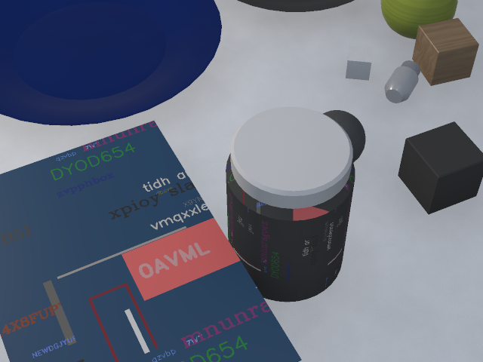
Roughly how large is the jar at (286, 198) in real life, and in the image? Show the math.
Physical span ≈ 12.6 cm
Edges: (271, 299), (300, 107)
Span in the image = √((300 - 271)² + (299 - 107)²) = 194 px
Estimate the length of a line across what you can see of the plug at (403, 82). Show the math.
Physical span ≈ 2.0 cm
Edges: (391, 75), (413, 88)
Span in the image = √((413 - 391)² + (88 - 75)²) = 26 px
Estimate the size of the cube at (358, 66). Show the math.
Physical span ≈ 2.7 cm
Edges: (357, 78), (360, 46)
Span in the image = √((360 - 357)² + (78 - 46)²) = 32 px
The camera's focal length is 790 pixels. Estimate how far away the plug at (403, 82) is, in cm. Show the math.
Distance = focal length × physical span / span in the image = 790 × 2.0 / 26 = 60.8 cm
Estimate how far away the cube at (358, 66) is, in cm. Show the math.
Distance = focal length × physical span / span in the image = 790 × 2.7 / 32 = 66.7 cm
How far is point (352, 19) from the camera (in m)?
0.712
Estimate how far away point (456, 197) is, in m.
0.563
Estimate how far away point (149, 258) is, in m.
0.498
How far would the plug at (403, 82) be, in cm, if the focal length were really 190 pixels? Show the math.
Distance = focal length × physical span / span in the image = 190 × 2.0 / 26 = 14.6 cm
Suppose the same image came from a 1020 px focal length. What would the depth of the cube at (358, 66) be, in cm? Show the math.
Distance = focal length × physical span / span in the image = 1020 × 2.7 / 32 = 86.1 cm
